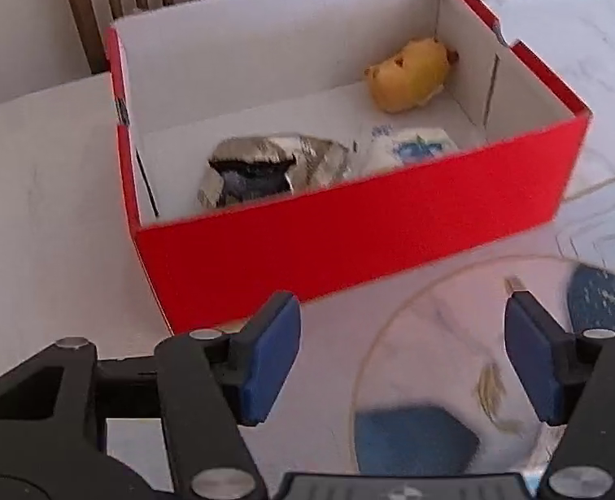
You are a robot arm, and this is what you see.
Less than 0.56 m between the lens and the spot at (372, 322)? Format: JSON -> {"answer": true}
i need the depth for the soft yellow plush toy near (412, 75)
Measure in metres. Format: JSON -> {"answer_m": 0.463}
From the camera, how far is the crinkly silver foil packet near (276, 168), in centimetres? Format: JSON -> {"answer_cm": 38.1}
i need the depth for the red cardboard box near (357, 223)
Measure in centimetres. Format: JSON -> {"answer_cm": 33.3}
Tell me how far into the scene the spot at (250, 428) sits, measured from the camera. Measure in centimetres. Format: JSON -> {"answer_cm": 33.7}
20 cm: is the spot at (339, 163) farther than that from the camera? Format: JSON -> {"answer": true}
